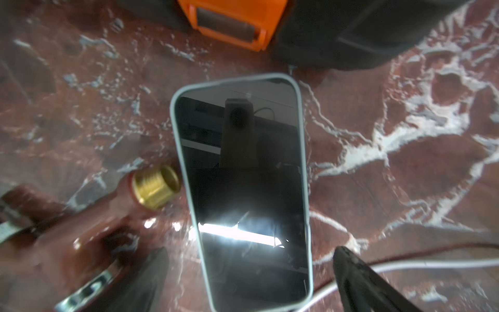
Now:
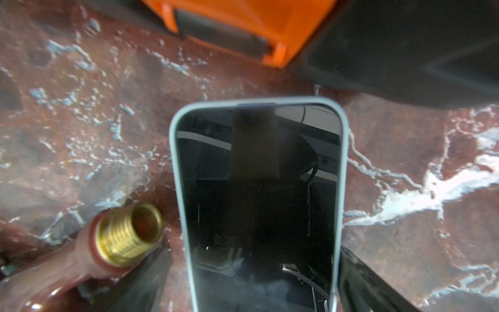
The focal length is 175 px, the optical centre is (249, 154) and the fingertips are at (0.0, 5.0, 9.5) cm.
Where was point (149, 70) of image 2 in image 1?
[163, 57]
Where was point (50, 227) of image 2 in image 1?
[76, 193]
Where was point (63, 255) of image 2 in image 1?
[104, 203]
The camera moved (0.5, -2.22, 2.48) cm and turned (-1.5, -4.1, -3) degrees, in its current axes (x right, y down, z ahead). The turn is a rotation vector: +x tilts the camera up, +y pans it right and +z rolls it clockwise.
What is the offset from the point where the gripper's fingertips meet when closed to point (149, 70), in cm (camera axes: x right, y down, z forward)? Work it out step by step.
Match in image 1: (163, 57)
Lens distortion: small
Without the rotation = (163, 57) rotated by (1.5, 4.1, 3) degrees = (182, 50)
Disparity in x = 182 - 149 = 33 px
Pixels from centre = 182 - 249 = -67 px
Depth = (focal length × move right - pixels from centre × move ahead) / disparity = (175 × 0.5 - (-67) × 2.48) / 33 = (87.5 - (-166.16)) / 33 = 253.66 / 33 = 7.7 cm
Right of the camera ≈ -4.4 cm
Down from the camera ≈ -3.5 cm
From the fingertips = (right, down, depth) - fingertips = (-4.4, -3.5, 7.7) - (0.0, 5.0, 9.5) = (-4.4, -8.5, -1.8) cm
Would closing now pinch that exact spot? no
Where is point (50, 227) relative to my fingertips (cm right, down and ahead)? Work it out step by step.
Match in image 1: (76, 193)
Lens distortion: small
Without the rotation = (76, 193) rotated by (1.5, 4.1, 3) degrees = (98, 178)
Disparity in y = 178 - 227 = -49 px
Pixels from centre = 178 - 154 = 24 px
Depth = (focal length × move down - pixels from centre × move ahead) / disparity = (175 × (-2.22) - 24 × 2.48) / (-49) = (-388.5 - 59.52) / (-49) = -448.02 / (-49) = 9.1 cm
Right of the camera ≈ -10.5 cm
Down from the camera ≈ 3.6 cm
From the fingertips = (right, down, depth) - fingertips = (-10.5, 3.6, 9.1) - (0.0, 5.0, 9.5) = (-10.5, -1.4, -0.4) cm
Would closing now pinch that exact spot? no
